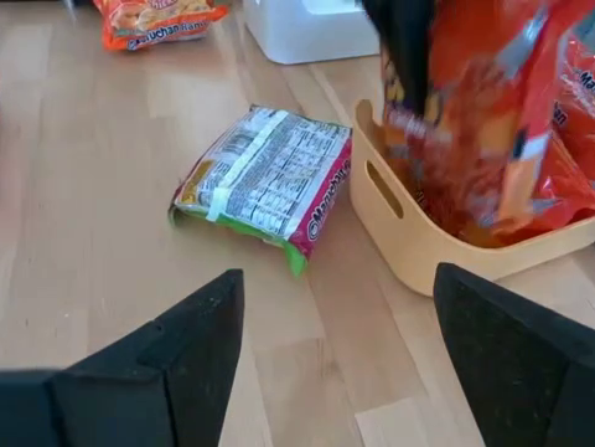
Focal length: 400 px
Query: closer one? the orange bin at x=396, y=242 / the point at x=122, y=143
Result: orange bin at x=396, y=242
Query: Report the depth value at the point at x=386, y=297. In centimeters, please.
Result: 26.9
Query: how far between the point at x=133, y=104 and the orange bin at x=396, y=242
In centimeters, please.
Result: 27.4
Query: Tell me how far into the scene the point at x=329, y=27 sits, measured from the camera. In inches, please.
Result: 16.6
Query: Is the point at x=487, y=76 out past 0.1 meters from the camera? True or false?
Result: true
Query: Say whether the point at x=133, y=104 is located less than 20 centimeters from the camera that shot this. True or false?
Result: false
